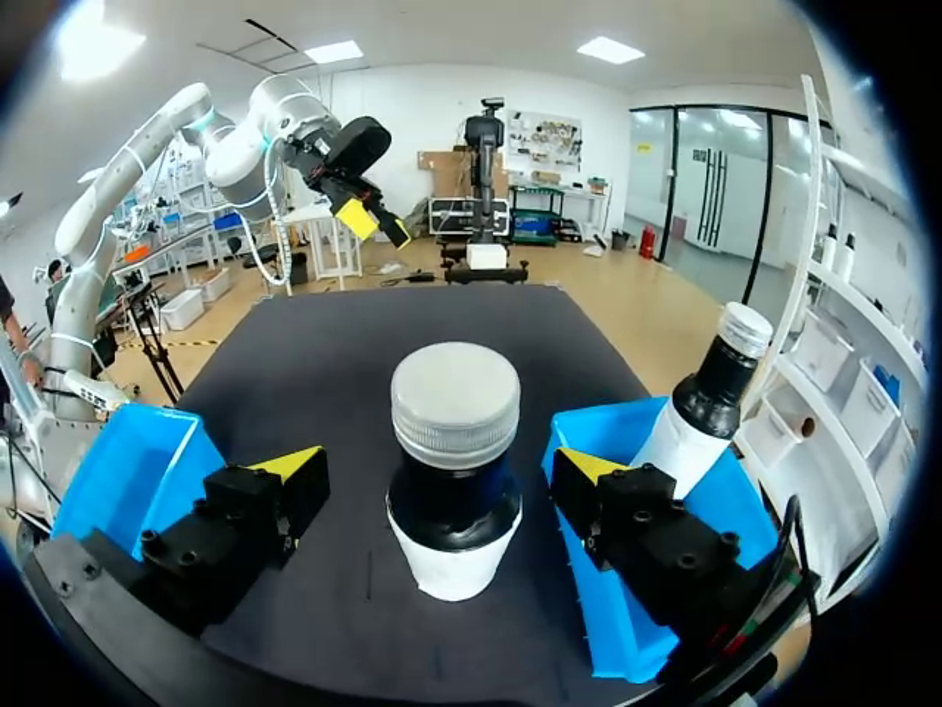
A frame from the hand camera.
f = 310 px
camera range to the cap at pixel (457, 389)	4 in
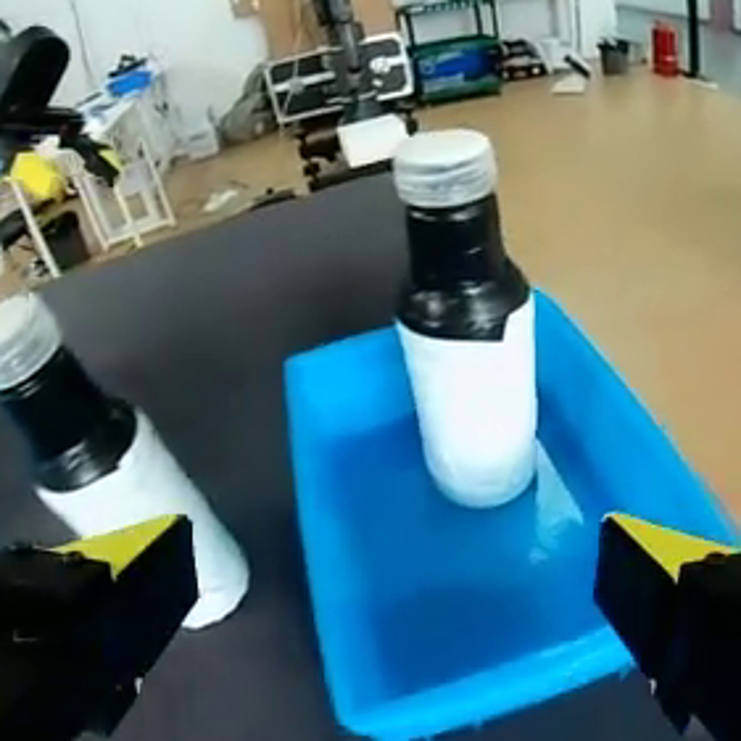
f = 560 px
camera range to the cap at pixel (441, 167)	8 in
